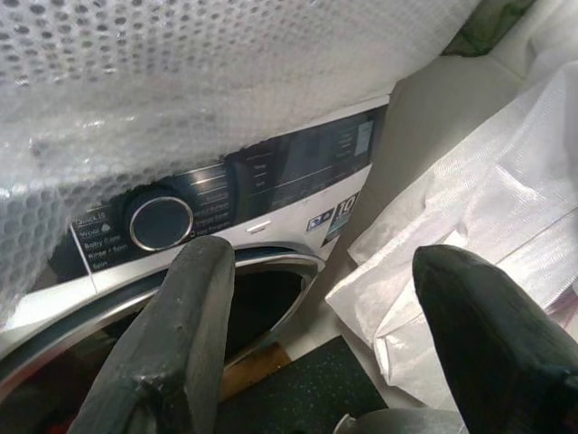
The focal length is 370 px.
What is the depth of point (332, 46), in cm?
23.9
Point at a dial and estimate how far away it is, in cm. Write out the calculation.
Location: (158, 222)
Edges: (128, 227), (191, 211)
Size in the image = sqrt((191 - 128)**2 + (227 - 211)**2) = 65 px
Real size ~ 4.9 cm
Depth = focal length * real size / size in the image = 370 * 4.9 / 65 = 27.9 cm
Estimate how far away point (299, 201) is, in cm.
40.2
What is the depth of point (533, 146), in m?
0.329
